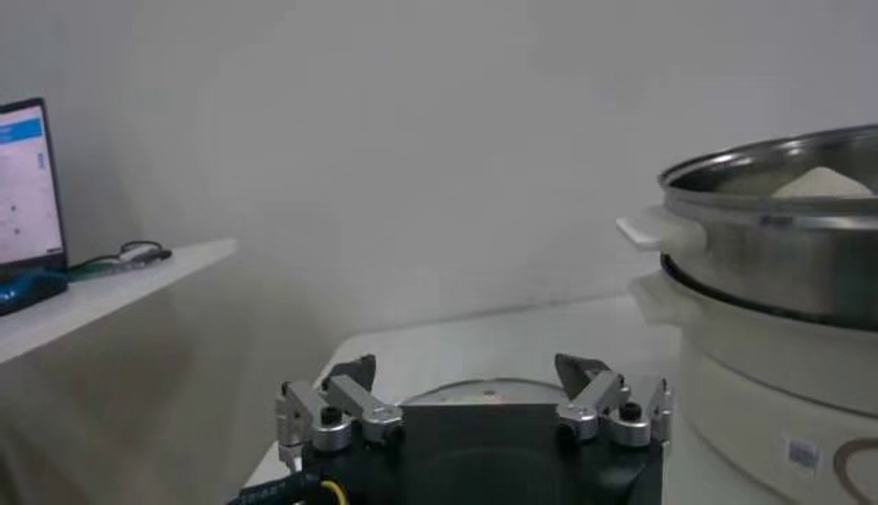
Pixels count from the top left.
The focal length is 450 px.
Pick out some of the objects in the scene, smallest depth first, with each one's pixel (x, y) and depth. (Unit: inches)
white electric cooker: [768, 275]; 10.5 in
metal steamer pot: [719, 224]; 11.4 in
blue computer mouse: [25, 290]; 17.5 in
laptop: [32, 235]; 26.2 in

